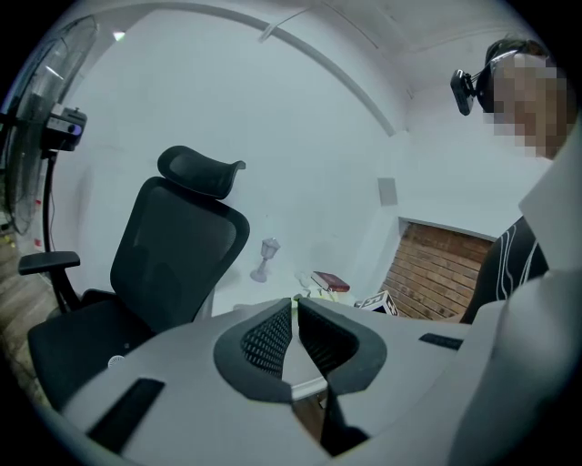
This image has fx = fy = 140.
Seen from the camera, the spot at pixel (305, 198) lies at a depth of 72.6 centimetres.
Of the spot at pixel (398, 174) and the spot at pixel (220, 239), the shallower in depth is the spot at pixel (220, 239).
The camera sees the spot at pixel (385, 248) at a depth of 90.7 centimetres.
